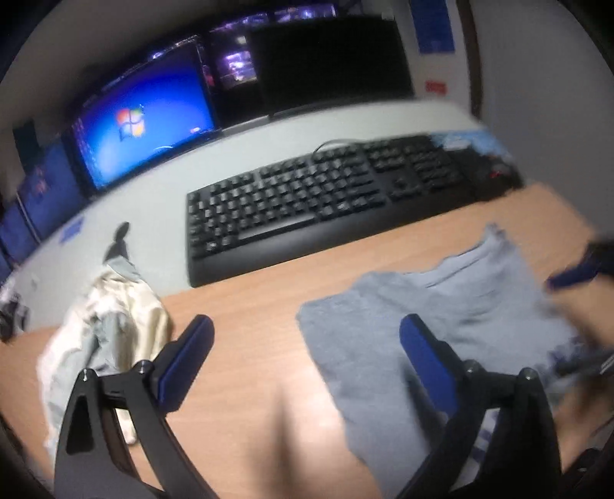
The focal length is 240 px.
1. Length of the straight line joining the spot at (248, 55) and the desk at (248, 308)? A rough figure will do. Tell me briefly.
Just about 61 cm.
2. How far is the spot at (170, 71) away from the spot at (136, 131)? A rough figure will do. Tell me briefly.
About 19 cm.
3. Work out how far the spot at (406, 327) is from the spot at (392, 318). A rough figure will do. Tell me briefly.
Looks like 8 cm.
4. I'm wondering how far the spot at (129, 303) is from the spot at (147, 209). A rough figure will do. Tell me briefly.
~26 cm
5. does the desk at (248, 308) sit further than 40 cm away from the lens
No
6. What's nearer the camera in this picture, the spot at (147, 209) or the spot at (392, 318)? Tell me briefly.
the spot at (392, 318)
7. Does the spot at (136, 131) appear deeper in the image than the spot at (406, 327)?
Yes
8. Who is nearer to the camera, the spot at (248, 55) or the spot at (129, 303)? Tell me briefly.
The spot at (129, 303).
